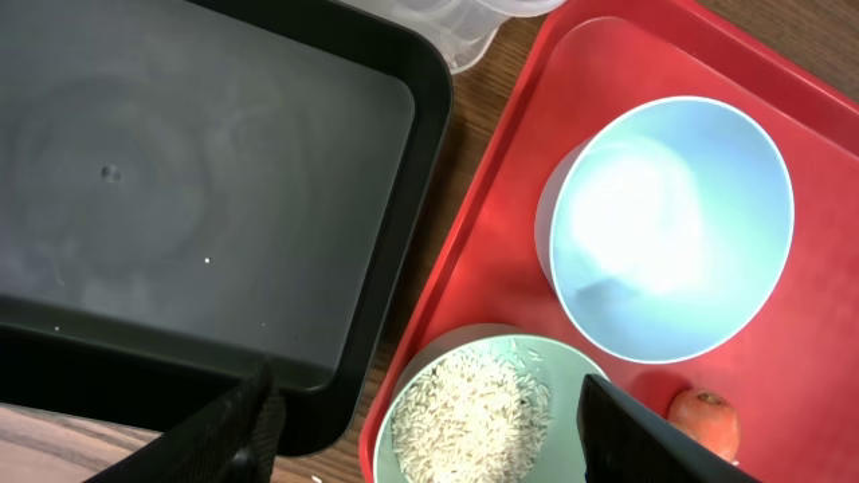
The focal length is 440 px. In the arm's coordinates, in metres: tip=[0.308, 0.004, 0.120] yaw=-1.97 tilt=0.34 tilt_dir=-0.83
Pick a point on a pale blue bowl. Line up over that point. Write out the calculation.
Pale blue bowl: pixel (663, 230)
Going straight down, the gripper lands at: (396, 289)
Gap right in the image ≈ 0.151 m
Gap up in the image ≈ 0.019 m
Image right, in the arm's axes = (cos(yaw), sin(yaw)) = (cos(-1.97), sin(-1.97)) = (-0.389, -0.921)
Image up, in the arm's axes = (-sin(yaw), cos(yaw)) = (0.921, -0.389)
Move = gap right * image right + gap up * image up = 0.151 * (-0.389, -0.921) + 0.019 * (0.921, -0.389) = (-0.041, -0.146) m
Target = tip + move = (0.308, 0.004) + (-0.041, -0.146) = (0.267, -0.142) m
Length of the move = sqrt((-0.041)^2 + (-0.146)^2) = 0.152 m
Lined up before the move (within 0.02 m)? 0.152 >= 0.02, so no
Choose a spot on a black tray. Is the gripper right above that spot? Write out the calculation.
Black tray: pixel (222, 125)
Going straight down, the gripper lands at: (396, 289)
Gap right in the image ≈ -0.078 m
Gap up in the image ≈ 0.070 m
Image right, in the arm's axes = (cos(yaw), sin(yaw)) = (cos(-1.97), sin(-1.97)) = (-0.389, -0.921)
Image up, in the arm's axes = (-sin(yaw), cos(yaw)) = (0.921, -0.389)
Move = gap right * image right + gap up * image up = -0.078 * (-0.389, -0.921) + 0.070 * (0.921, -0.389) = (0.095, 0.045) m
Target = tip + move = (0.308, 0.004) + (0.095, 0.045) = (0.403, 0.049) m
Length of the move = sqrt(0.095^2 + 0.045^2) = 0.105 m
Lined up (within 0.02 m)? 0.105 >= 0.02, so no
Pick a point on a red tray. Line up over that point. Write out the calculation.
Red tray: pixel (624, 52)
Going straight down, the gripper lands at: (396, 289)
Gap right in the image ≈ 0.120 m
Gap up in the image ≈ 0.111 m
Image right, in the arm's axes = (cos(yaw), sin(yaw)) = (cos(-1.97), sin(-1.97)) = (-0.389, -0.921)
Image up, in the arm's axes = (-sin(yaw), cos(yaw)) = (0.921, -0.389)
Move = gap right * image right + gap up * image up = 0.120 * (-0.389, -0.921) + 0.111 * (0.921, -0.389) = (0.056, -0.154) m
Target = tip + move = (0.308, 0.004) + (0.056, -0.154) = (0.364, -0.150) m
Length of the move = sqrt(0.056^2 + (-0.154)^2) = 0.164 m
Lined up before the move (within 0.02 m)? 0.164 >= 0.02, so no
